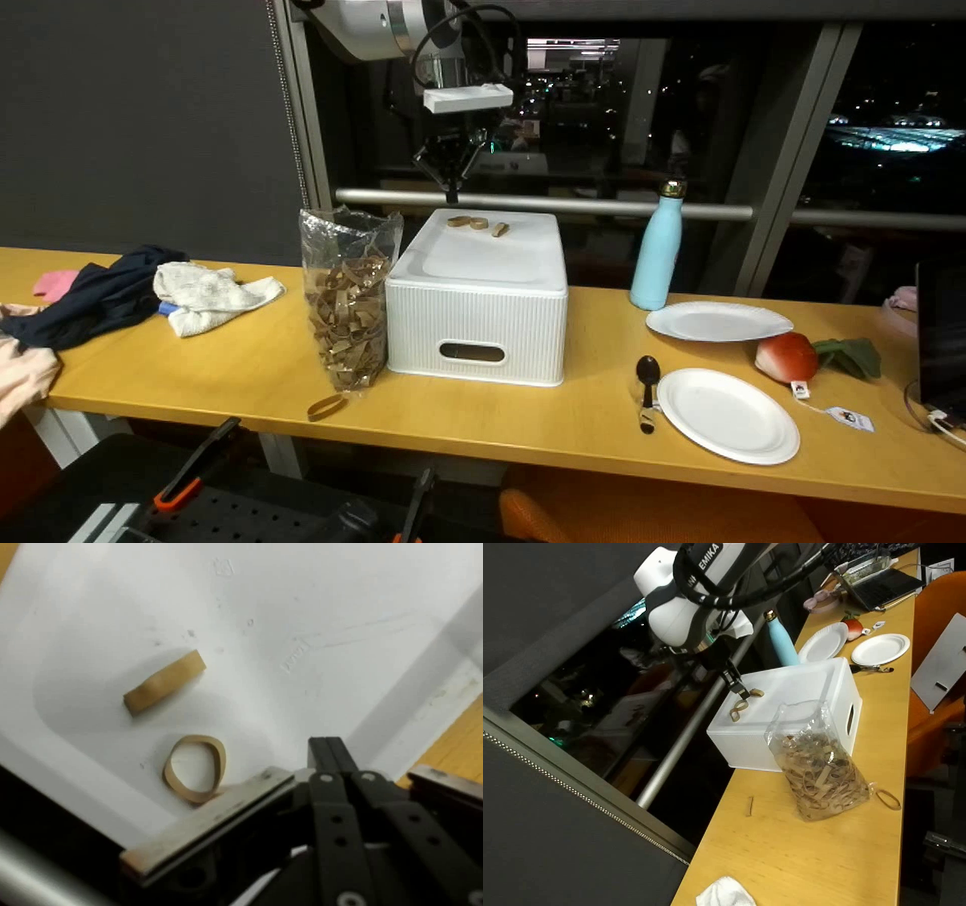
The camera depth at the surface at (382, 871) is 8.3 centimeters.
The surface at (17, 761) and the surface at (143, 837) sit about 9.8 centimeters from each other.
The surface at (52, 718) has a depth from the camera of 24.9 centimeters.
Ranking the surface at (415, 811) and the surface at (98, 818) by depth, the farther comes out as the surface at (98, 818).
Measured from the camera, the surface at (17, 761) is 25.7 centimeters away.
